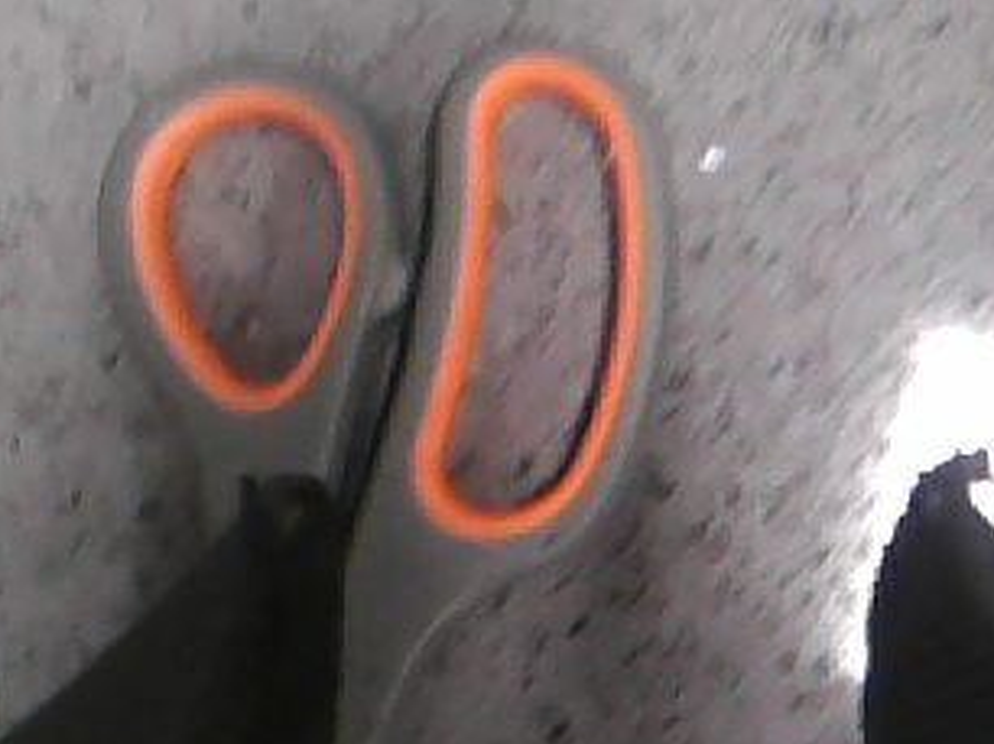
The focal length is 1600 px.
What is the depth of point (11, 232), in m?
0.23
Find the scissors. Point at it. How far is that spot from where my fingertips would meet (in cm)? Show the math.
Where the fingertips would meet: at (607, 595), depth ≈ 11.6 cm
Scissors: at (362, 417), depth ≈ 21.5 cm
Forward = object depth - fingertip depth = 21.5 - 11.6 = 9.9 cm
Right of the fingertips ≈ -3.3 cm
Down from the fingertips ≈ 0.4 cm
Straight-line distance = √(forward² + right² + down²) = √(9.9² + (-3.3)² + 0.4²) = 10.4 cm
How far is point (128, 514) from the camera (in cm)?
21.7
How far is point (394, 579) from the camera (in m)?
0.20
